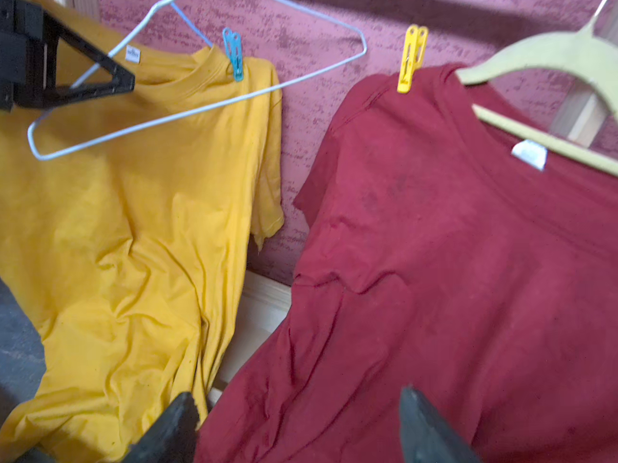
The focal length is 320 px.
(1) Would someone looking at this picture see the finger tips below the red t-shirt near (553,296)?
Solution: Yes.
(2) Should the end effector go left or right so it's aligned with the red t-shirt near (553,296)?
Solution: That's right.
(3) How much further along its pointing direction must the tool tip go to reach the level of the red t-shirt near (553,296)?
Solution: About 5.5 inches.
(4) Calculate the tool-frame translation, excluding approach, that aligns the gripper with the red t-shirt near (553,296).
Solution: Go 7.8 inches to the right and 2.7 inches down.
